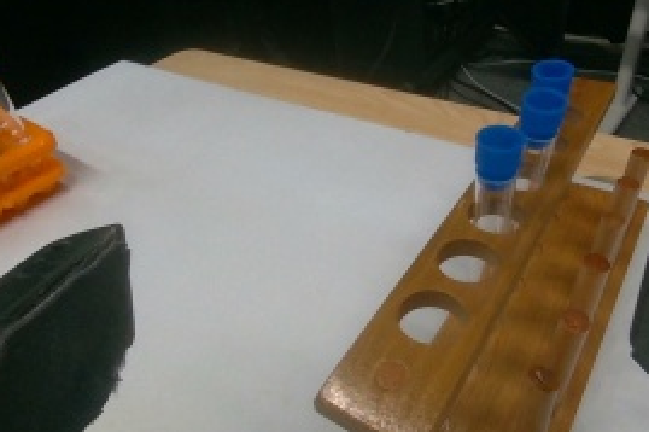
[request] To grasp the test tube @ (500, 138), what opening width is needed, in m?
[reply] 0.013 metres
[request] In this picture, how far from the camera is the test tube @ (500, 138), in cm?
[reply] 18.0 centimetres
